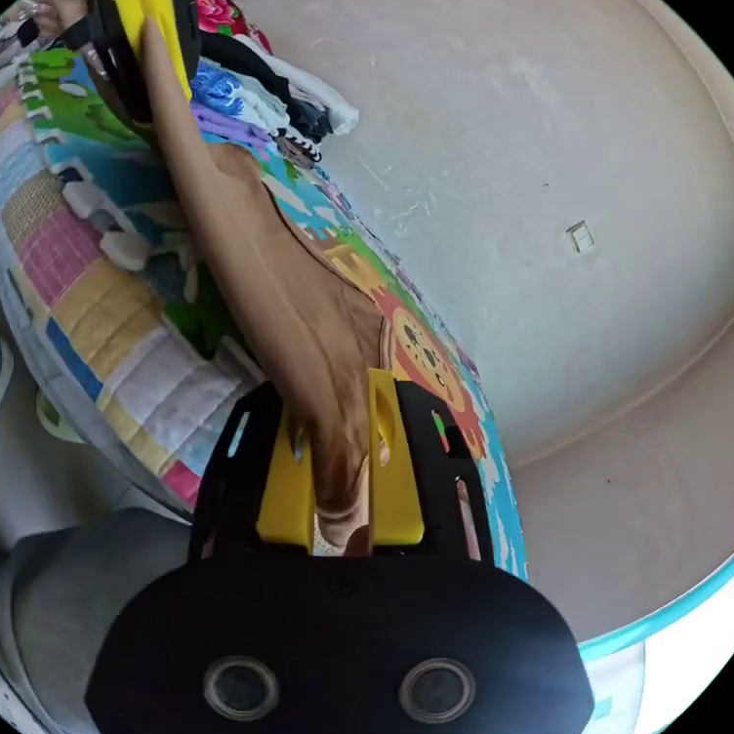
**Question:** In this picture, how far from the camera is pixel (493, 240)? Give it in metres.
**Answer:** 1.250 metres

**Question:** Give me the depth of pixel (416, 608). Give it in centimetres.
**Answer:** 4.0 centimetres

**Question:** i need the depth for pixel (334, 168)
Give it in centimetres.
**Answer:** 117.4 centimetres

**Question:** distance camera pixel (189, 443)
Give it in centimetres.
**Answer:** 20.0 centimetres

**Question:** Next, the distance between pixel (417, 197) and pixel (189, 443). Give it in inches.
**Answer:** 55.6 inches

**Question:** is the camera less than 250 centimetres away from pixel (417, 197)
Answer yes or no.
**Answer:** yes

